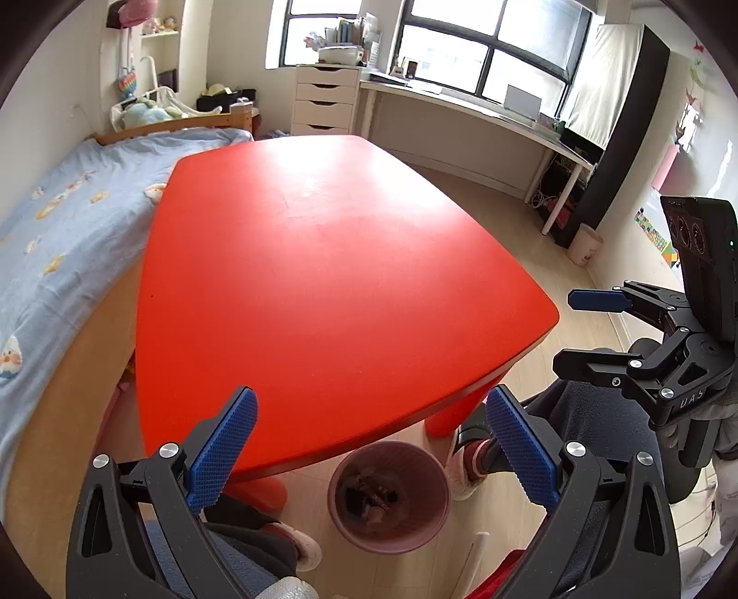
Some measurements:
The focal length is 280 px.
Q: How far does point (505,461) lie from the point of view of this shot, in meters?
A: About 0.414 meters.
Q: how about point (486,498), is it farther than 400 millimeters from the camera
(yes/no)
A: Yes.
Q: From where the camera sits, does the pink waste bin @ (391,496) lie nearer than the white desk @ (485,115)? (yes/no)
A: Yes.
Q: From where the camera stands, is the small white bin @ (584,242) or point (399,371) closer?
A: Point (399,371).
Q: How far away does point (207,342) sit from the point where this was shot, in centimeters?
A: About 23.6 centimeters.
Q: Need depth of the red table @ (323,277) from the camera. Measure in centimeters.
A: About 31.7 centimeters.
